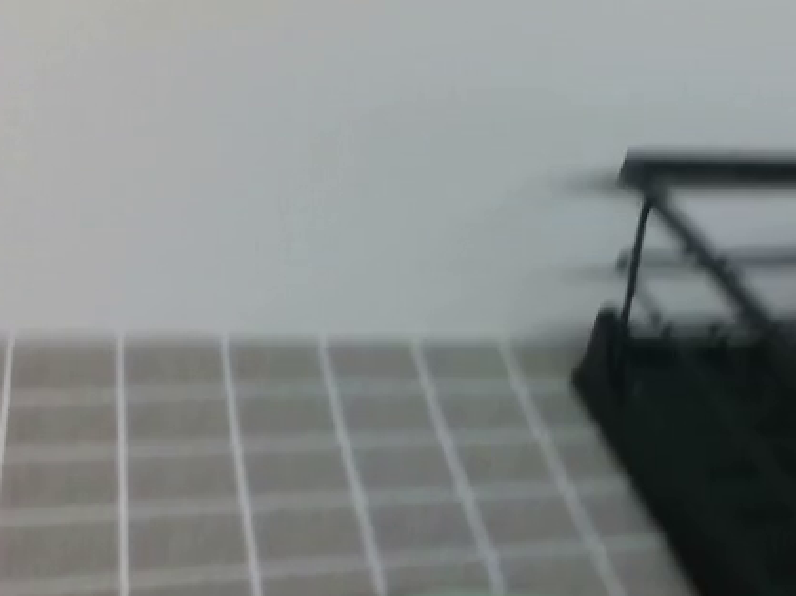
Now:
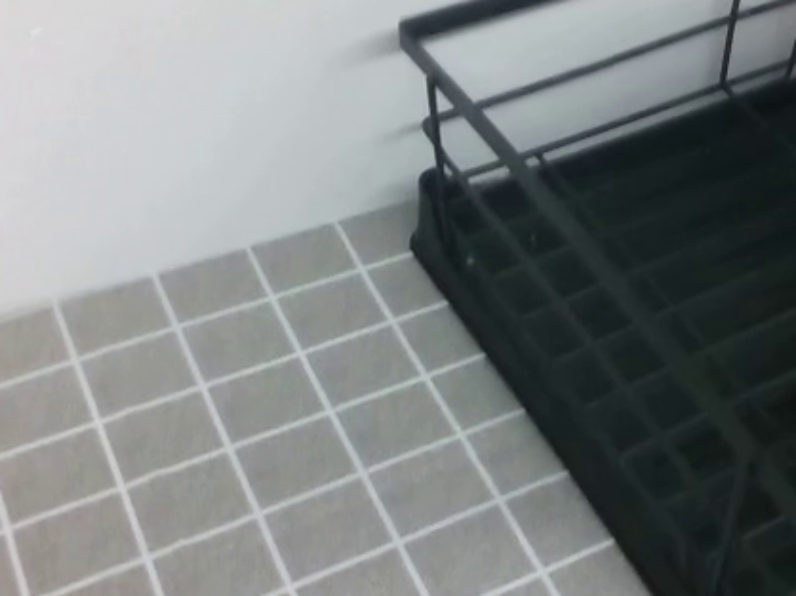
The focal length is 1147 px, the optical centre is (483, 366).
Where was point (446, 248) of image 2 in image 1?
[613, 378]
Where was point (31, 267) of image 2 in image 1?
[217, 293]
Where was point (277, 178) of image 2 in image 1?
[465, 276]
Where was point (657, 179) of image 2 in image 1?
out of view
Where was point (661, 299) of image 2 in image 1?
out of view
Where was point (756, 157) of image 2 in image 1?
out of view
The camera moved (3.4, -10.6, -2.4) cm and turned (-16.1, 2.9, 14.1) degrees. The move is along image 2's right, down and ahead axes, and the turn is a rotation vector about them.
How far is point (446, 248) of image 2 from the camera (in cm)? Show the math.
In image 1: (613, 378)
Lens distortion: small
Corrected for the turn = (613, 378) rotated by (16.1, -2.9, -14.1) degrees = (517, 25)
Shift in y = 25 - 248 = -223 px
Pixels from centre = 25 - 366 = -341 px
Depth = (focal length * move down - pixels from centre * move ahead) / shift = (1147 * (-10.6) - (-341) * (-2.4)) / (-223) = (-12158.2 - 818.4) / (-223) = -12976.6 / (-223) = 58.2 cm
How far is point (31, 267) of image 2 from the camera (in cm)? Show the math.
In image 1: (217, 293)
Lens distortion: small
Corrected for the turn = (217, 293) rotated by (16.1, -2.9, -14.1) degrees = (88, 36)
Shift in y = 36 - 267 = -231 px
Pixels from centre = 36 - 366 = -330 px
Depth = (focal length * move down - pixels from centre * move ahead) / shift = (1147 * (-10.6) - (-330) * (-2.4)) / (-231) = (-12158.2 - 792) / (-231) = -12950.2 / (-231) = 56.1 cm
